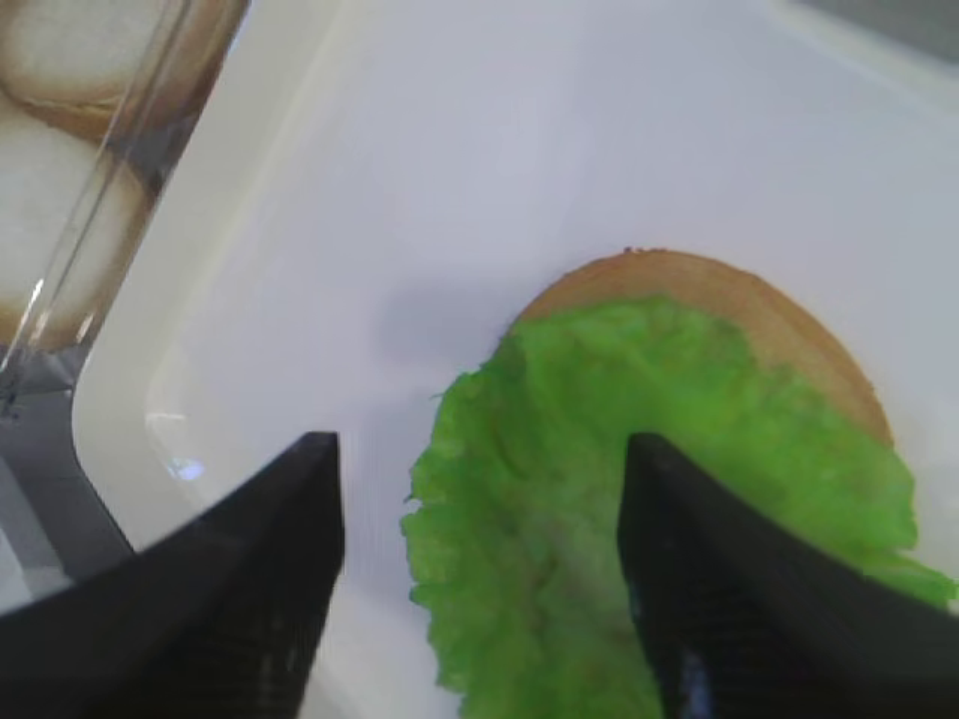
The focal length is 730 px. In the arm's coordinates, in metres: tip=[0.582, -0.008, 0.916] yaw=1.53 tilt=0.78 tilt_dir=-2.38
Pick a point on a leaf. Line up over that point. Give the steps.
Leaf: pixel (573, 465)
Going straight down, the gripper lands at: (613, 473)
Error right in the picture ≈ -0.010 m
Error up in the picture ≈ 0.002 m
Picture right, in the arm's axes = (cos(yaw), sin(yaw)) = (cos(1.53), sin(1.53)) = (0.041, 0.999)
Picture up, in the arm's axes = (-sin(yaw), cos(yaw)) = (-0.999, 0.041)
Move = error right · picture right + error up · picture up = -0.010 · (0.041, 0.999) + 0.002 · (-0.999, 0.041) = (-0.002, -0.010) m
Target = tip + move = (0.582, -0.008) + (-0.002, -0.010) = (0.580, -0.018) m
Distance to move = √((-0.002)² + (-0.010)²) = 0.010 m
Lined up already (within 0.02 m)? 0.010 < 0.02, so yes
